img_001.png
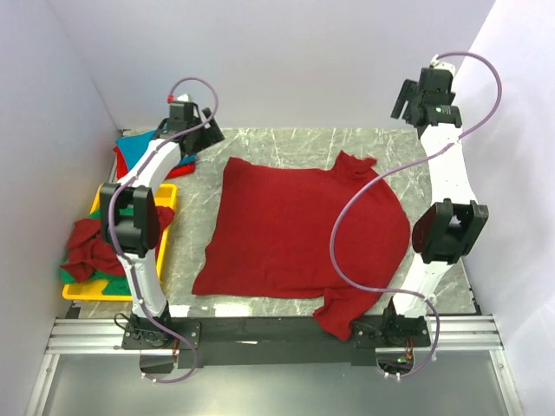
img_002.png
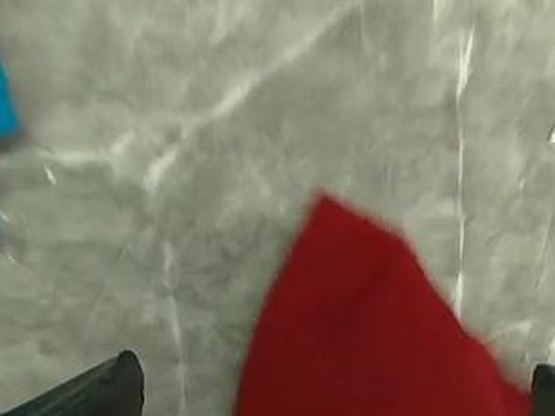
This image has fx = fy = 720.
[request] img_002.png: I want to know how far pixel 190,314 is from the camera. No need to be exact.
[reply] ~28 cm
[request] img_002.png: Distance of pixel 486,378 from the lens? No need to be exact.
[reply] ~32 cm
